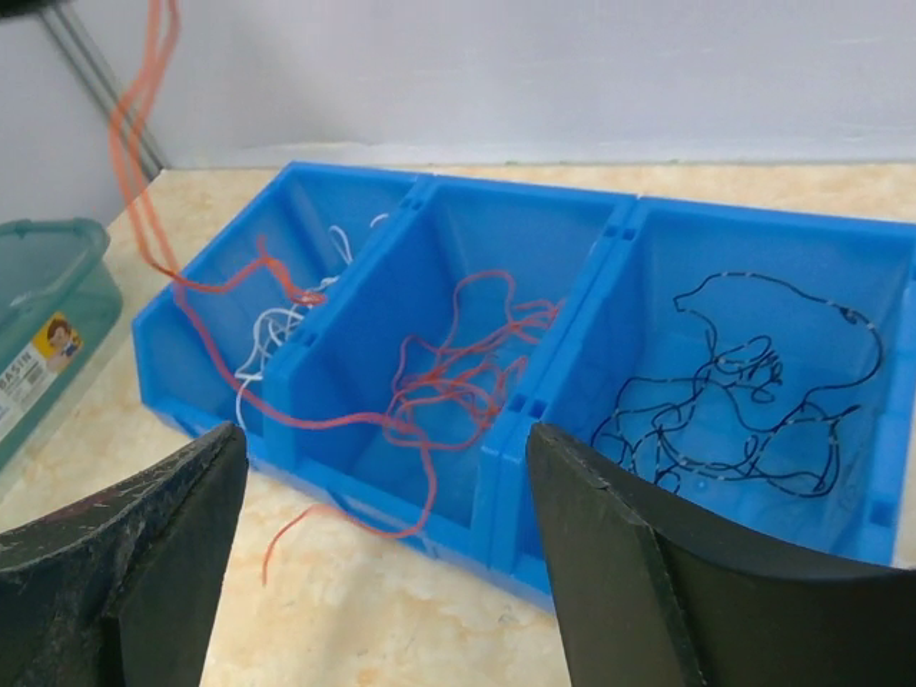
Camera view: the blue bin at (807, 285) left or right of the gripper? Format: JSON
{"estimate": "right"}
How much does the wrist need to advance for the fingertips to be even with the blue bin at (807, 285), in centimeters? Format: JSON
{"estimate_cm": 17.4}
